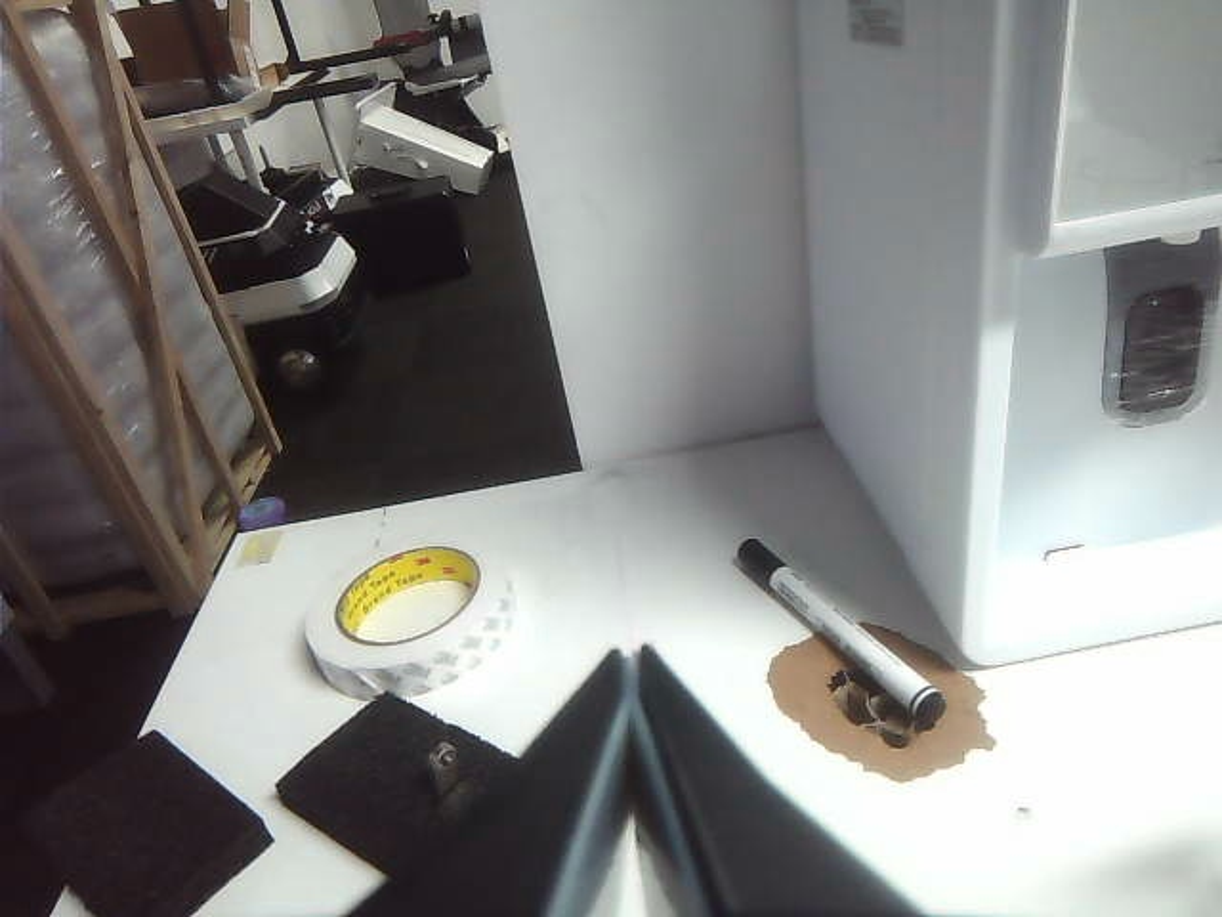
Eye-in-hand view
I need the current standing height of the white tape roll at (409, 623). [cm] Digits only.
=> 2.3
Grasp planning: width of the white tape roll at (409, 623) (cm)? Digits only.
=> 11.5
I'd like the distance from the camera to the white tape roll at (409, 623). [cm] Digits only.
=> 51.9
